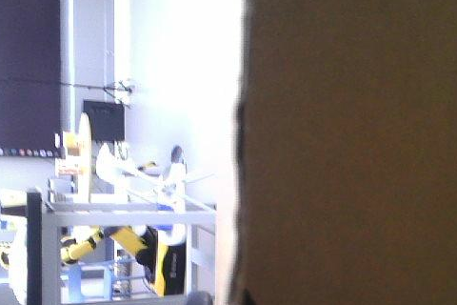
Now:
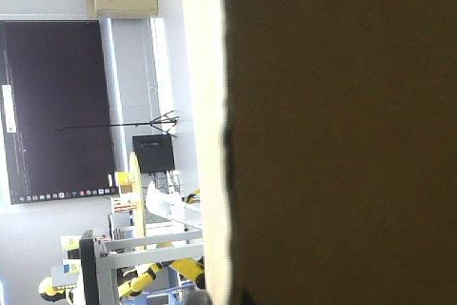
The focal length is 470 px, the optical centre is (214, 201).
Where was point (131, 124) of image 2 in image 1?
[84, 86]
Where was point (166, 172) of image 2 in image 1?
[114, 143]
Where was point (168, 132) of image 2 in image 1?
[121, 101]
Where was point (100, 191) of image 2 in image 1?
[42, 152]
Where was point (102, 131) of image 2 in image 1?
[51, 88]
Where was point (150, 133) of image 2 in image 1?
[103, 99]
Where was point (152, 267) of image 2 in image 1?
[94, 236]
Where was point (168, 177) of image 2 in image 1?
[116, 148]
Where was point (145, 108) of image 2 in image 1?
[99, 71]
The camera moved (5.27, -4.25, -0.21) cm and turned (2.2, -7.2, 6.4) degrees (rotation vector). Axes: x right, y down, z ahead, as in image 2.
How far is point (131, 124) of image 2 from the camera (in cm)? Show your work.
In image 1: (84, 86)
Lens distortion: small
Without the rotation = (84, 86) rotated by (-2.2, 7.2, -6.4) degrees = (136, 119)
Disparity in x = 136 - 131 = 5 px, too small to triangulate
Depth: about 596.4 cm
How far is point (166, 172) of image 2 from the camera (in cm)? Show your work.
In image 1: (114, 143)
Lens distortion: small
Without the rotation = (114, 143) rotated by (-2.2, 7.2, -6.4) degrees = (170, 170)
Disparity in x = 170 - 166 = 4 px, too small to triangulate
Depth: about 617.1 cm
